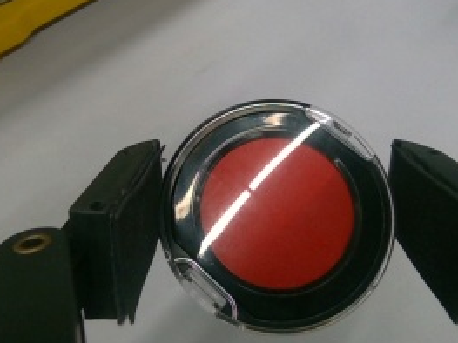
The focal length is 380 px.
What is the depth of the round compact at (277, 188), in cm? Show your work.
Physical size ≈ 5.2 cm
Edges: (277, 101), (277, 331)
Apparent size = 331 - 101 = 230 px
Distance from the camera = focal length × physical size / apparent size = 380 × 5.2 / 230 = 8.6 cm
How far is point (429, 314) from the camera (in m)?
0.161
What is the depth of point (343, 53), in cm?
24.0
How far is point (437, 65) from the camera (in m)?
0.238
